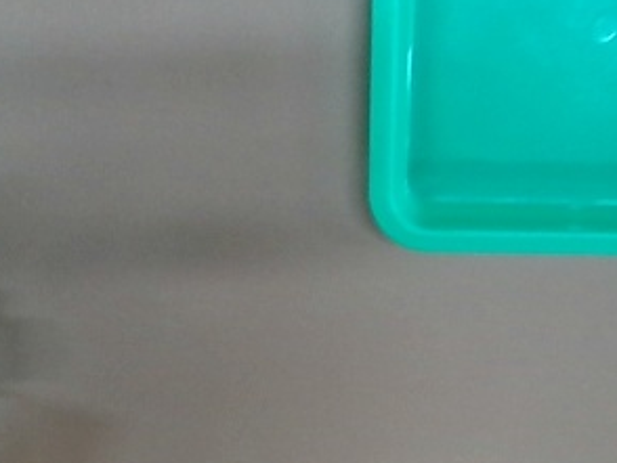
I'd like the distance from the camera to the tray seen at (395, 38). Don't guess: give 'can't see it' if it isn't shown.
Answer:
Depth: 17.6 inches.
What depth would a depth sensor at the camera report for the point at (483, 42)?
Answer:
Roughly 18.4 inches from the viewpoint.
